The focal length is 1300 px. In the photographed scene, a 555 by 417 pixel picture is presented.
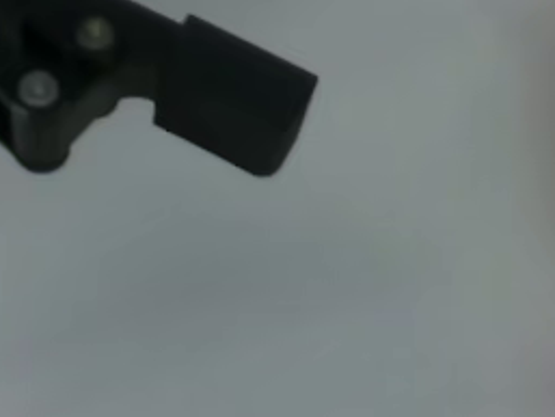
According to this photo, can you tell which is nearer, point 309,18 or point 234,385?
point 234,385

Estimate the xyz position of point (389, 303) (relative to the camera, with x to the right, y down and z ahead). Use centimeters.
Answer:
(2.3, 1.9, 26.5)

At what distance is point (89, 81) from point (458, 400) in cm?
12.9

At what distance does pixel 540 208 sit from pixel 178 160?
7.7cm

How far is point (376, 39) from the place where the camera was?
0.29 m

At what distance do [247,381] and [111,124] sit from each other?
0.06m

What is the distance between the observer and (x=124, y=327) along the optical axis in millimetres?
260

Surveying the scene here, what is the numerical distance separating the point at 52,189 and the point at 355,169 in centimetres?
6.4

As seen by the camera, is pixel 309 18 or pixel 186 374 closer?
pixel 186 374

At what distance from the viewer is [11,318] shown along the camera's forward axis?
0.852ft

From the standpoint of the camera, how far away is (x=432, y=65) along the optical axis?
288mm

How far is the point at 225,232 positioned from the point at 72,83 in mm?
116

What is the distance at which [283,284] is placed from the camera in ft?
0.87

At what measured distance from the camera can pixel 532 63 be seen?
0.29 metres

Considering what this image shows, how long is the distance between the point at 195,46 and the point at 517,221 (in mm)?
132

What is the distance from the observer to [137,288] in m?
0.26

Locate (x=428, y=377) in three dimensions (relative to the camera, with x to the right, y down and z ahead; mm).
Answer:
(30, 33, 260)

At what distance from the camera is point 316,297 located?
26.5cm

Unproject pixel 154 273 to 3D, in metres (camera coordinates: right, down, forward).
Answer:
(-0.025, 0.013, 0.265)

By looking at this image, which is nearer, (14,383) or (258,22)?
(14,383)

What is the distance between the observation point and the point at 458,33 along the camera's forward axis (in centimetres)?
29.2
